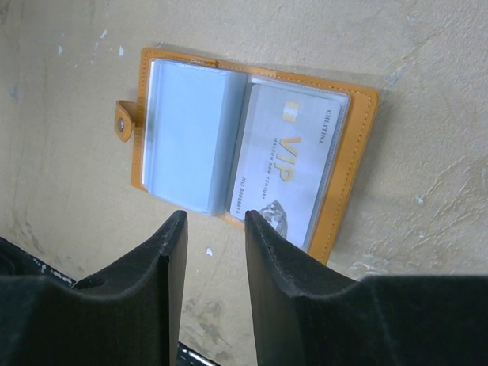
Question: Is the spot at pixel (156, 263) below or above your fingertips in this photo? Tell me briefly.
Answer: The spot at pixel (156, 263) appears below the fingertips in the photo.

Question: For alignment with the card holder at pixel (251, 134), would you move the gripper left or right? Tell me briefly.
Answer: right

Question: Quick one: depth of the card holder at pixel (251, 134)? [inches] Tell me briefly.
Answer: Roughly 8.2 in from the viewpoint.

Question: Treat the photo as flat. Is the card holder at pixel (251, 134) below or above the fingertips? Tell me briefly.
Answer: In the photo, the card holder at pixel (251, 134) is above the fingertips.

